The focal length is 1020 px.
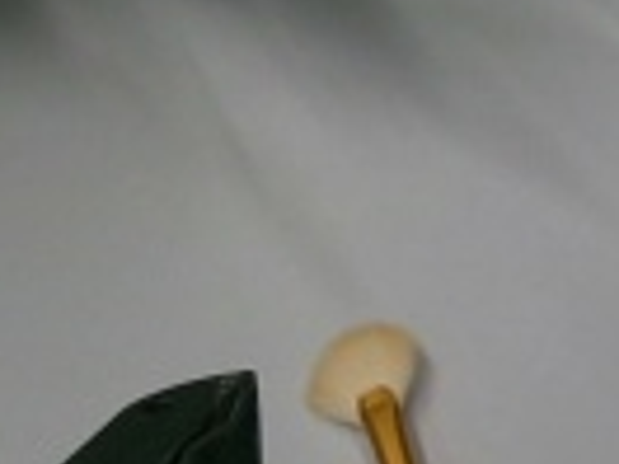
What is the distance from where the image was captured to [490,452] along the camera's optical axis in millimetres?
210

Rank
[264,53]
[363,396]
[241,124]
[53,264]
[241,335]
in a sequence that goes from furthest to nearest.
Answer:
[264,53]
[241,124]
[53,264]
[241,335]
[363,396]

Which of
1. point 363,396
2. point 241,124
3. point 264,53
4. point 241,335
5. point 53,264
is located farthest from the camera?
point 264,53

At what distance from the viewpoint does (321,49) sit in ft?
1.136

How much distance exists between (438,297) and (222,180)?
8.3 cm

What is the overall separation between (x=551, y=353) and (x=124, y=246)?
122 millimetres

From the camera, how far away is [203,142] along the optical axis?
12.55 inches

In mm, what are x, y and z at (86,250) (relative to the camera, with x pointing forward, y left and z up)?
(292, 57, -6)

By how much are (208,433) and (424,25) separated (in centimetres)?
27.6

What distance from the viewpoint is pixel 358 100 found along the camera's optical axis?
31.9 centimetres

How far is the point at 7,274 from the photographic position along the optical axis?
29.1 centimetres

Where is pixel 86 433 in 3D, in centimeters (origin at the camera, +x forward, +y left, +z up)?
(24.2, 4.9, -4.6)

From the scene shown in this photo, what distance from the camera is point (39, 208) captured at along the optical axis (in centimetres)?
31.1

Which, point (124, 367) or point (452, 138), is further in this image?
point (452, 138)

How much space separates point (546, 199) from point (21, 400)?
0.451 ft

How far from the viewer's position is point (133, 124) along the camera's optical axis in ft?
1.098

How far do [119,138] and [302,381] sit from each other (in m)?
0.123

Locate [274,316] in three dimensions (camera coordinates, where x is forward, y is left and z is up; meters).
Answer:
(0.257, 0.008, -0.021)

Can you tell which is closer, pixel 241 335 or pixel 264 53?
pixel 241 335

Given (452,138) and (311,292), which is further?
(452,138)

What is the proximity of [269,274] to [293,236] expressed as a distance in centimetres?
1.5

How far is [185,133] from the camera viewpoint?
1.065ft

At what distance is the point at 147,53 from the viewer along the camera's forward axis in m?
0.363
